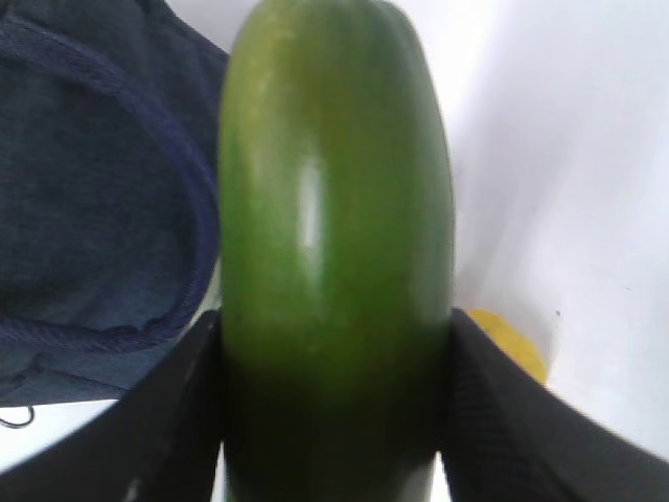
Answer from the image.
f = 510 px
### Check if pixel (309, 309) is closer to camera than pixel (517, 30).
Yes

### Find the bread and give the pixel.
No bread in view

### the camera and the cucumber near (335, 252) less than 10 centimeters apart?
Yes

